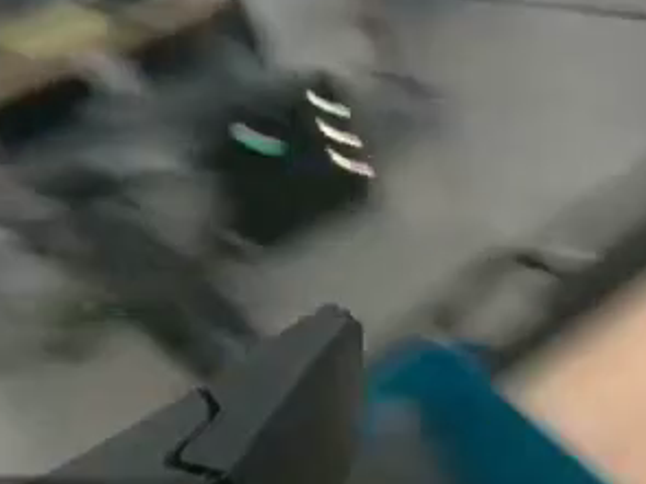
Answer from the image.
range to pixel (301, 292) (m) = 2.31
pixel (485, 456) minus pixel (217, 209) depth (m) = -2.34
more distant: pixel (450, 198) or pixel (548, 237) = pixel (450, 198)
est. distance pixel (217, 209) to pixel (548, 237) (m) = 1.23
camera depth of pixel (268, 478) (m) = 0.07
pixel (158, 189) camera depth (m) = 2.71
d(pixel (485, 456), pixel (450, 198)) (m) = 2.16
